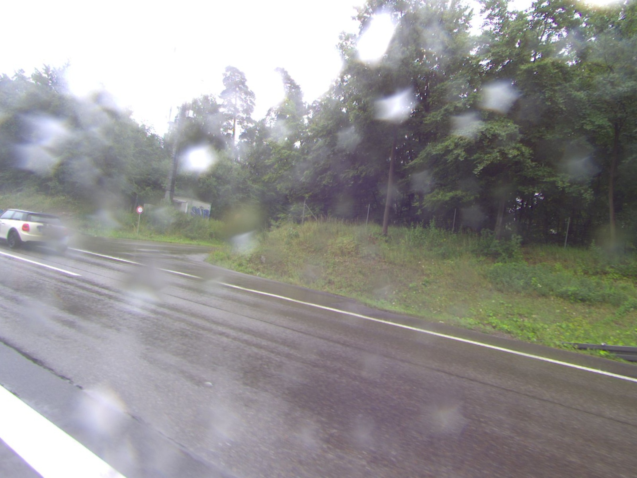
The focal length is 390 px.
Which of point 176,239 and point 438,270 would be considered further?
point 176,239

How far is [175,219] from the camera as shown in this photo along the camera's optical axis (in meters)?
38.4

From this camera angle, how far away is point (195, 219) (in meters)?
39.2

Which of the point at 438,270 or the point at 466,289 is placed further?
the point at 438,270

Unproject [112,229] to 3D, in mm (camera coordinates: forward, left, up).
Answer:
(34929, 17455, 771)

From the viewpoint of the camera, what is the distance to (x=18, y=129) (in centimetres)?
4667

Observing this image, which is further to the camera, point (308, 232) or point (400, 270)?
point (308, 232)

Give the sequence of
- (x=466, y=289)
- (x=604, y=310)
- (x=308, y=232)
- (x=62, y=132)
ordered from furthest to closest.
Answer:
1. (x=62, y=132)
2. (x=308, y=232)
3. (x=466, y=289)
4. (x=604, y=310)

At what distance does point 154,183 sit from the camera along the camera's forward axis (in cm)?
5123

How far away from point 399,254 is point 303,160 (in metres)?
11.9

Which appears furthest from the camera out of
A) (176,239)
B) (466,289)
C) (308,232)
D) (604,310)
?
(176,239)

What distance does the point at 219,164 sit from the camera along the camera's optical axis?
166 ft

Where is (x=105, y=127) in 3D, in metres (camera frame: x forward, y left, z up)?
(36.76, 18.89, 9.55)

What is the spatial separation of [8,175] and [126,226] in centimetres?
2551

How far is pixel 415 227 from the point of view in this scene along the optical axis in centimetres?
2311

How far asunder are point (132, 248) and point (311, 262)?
22567mm

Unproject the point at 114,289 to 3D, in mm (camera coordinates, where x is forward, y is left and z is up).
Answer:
(8912, 4449, -1073)

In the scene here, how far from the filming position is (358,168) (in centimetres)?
2261

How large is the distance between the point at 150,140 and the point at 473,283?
184ft

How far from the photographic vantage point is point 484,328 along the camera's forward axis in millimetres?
10081

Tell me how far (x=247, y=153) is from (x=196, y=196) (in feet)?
49.9

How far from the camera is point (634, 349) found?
8416 millimetres

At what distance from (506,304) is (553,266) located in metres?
3.93
